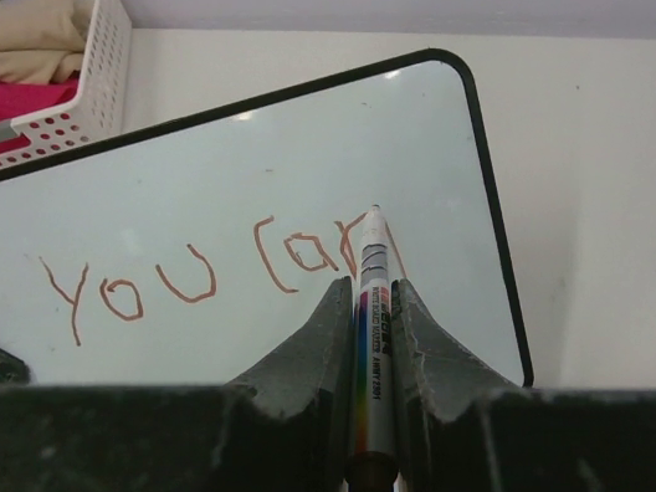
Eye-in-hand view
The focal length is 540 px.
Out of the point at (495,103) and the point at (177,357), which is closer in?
The point at (177,357).

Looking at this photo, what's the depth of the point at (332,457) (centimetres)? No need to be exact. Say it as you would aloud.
Eight centimetres.

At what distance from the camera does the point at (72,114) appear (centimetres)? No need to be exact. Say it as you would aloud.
Fifty-one centimetres.

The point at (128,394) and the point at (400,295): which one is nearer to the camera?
The point at (128,394).

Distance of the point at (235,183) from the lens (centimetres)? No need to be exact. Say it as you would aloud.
Twenty-seven centimetres.

